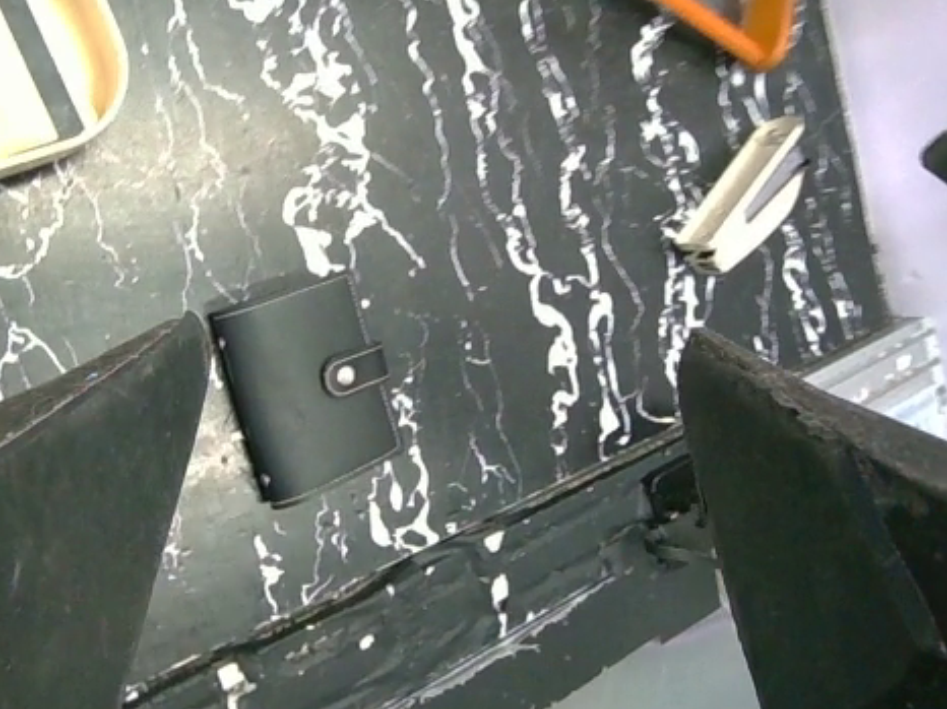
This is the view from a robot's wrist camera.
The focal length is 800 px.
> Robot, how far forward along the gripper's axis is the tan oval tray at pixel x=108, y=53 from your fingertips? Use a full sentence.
The gripper's remaining advance to be level with the tan oval tray at pixel x=108, y=53 is 20.9 cm.
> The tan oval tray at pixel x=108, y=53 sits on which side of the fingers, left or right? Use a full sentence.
The lateral correction needed for the tan oval tray at pixel x=108, y=53 is to the left.
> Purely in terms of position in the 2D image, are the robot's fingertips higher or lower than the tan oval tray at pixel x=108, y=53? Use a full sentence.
The robot's fingertips are lower in the 2D image.
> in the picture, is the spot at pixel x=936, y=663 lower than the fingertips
Yes.
